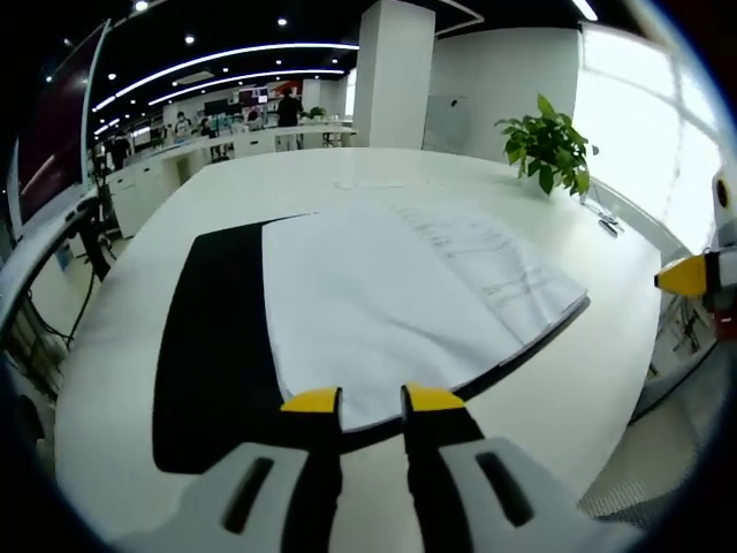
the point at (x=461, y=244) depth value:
29.4 cm
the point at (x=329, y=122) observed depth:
421.2 cm
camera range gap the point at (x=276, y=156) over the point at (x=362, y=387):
64.9 cm
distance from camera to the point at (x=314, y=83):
504.9 cm
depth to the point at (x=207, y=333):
17.0 cm
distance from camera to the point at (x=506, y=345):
17.3 cm
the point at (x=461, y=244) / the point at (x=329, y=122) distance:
509.2 cm
